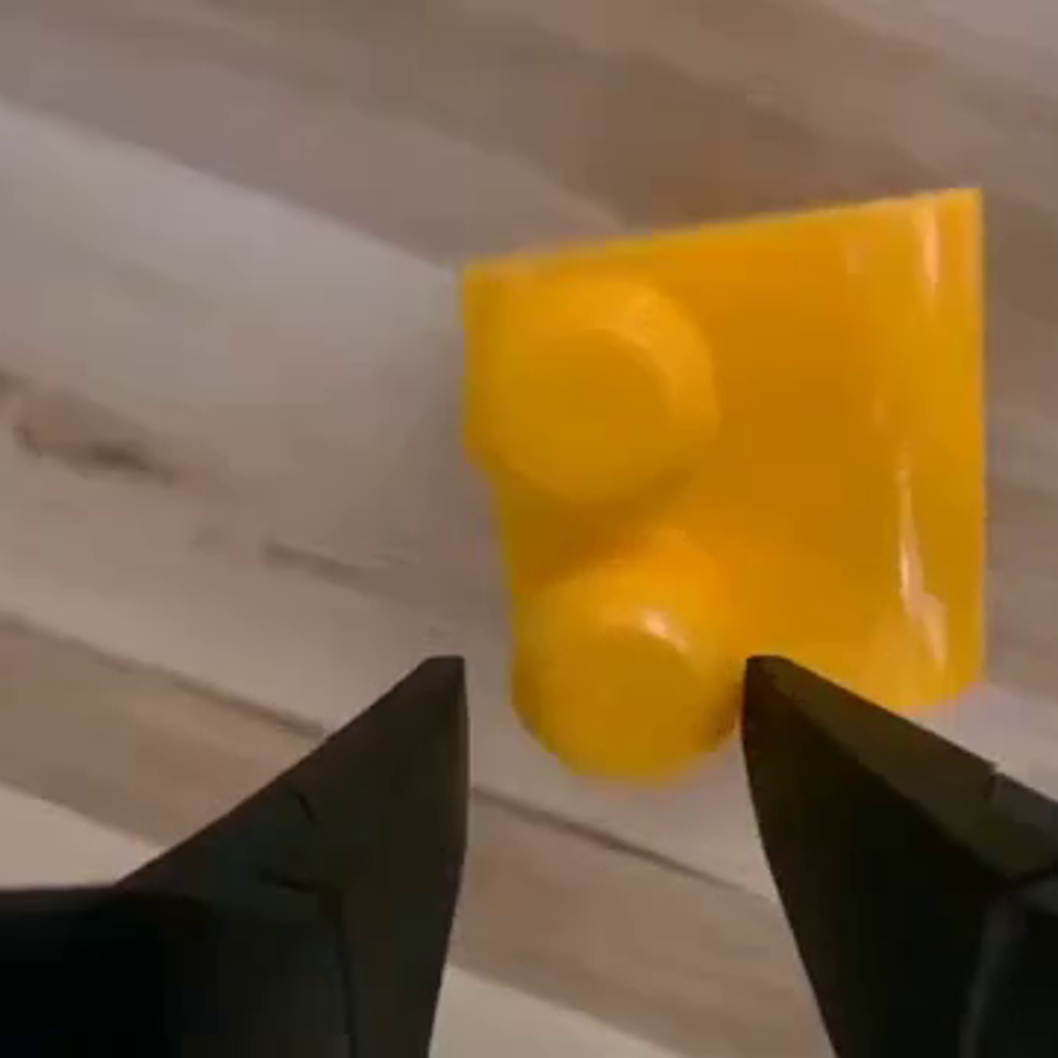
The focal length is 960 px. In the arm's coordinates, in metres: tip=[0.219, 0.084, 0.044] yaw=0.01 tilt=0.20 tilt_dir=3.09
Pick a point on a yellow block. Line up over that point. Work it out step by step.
Yellow block: pixel (733, 468)
Going straight down, the gripper lands at: (621, 692)
Gap right in the picture ≈ 0.010 m
Gap up in the picture ≈ 0.024 m
Picture right, in the arm's axes = (cos(yaw), sin(yaw)) = (cos(0.01), sin(0.01)) = (1.000, 0.010)
Picture up, in the arm's axes = (-sin(yaw), cos(yaw)) = (-0.010, 1.000)
Move = gap right · picture right + gap up · picture up = 0.010 · (1.000, 0.010) + 0.024 · (-0.010, 1.000) = (0.010, 0.024) m
Goal = tip + move = (0.219, 0.084) + (0.010, 0.024) = (0.229, 0.108) m
Distance to move = √(0.010² + 0.024²) = 0.026 m
Lined up to begin with (within 0.02 m)? 0.026 ≥ 0.02, so no
